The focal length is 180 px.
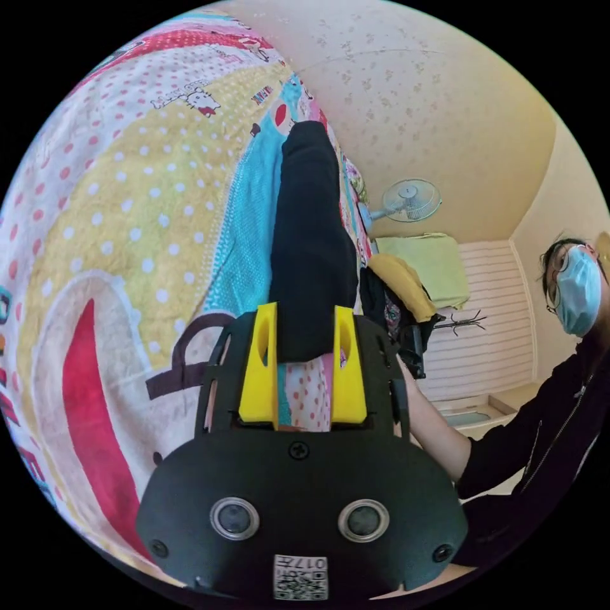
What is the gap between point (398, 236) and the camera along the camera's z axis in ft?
7.071

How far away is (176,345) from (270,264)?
14.0 centimetres

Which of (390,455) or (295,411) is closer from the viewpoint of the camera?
(390,455)

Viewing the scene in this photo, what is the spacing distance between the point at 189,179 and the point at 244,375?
0.162 m

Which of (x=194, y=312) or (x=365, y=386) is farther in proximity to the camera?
(x=194, y=312)

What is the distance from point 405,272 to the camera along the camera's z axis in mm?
708

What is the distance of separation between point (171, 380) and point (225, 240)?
12.1 centimetres

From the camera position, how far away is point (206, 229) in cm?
12.6

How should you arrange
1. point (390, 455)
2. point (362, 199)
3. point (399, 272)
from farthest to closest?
point (362, 199) → point (399, 272) → point (390, 455)

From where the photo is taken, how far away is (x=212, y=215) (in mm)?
132

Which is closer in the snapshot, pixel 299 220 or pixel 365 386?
pixel 365 386

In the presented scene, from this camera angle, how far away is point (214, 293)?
0.431 ft

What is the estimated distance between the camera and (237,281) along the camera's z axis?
15.6cm

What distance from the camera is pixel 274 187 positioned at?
0.239 metres

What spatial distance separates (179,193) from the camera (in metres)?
0.102

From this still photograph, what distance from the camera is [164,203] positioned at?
9.2cm

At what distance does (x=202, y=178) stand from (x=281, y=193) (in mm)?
126

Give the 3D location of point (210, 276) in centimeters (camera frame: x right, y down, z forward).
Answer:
(-7.6, -2.8, 12.8)

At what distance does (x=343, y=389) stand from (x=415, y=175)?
2.001 metres

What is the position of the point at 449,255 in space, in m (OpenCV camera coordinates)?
(1.922, -0.754, 1.900)

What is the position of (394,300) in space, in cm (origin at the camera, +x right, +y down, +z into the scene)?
(37.4, -4.9, 71.6)

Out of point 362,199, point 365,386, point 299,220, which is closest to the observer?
point 365,386

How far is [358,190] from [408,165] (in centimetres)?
59.2
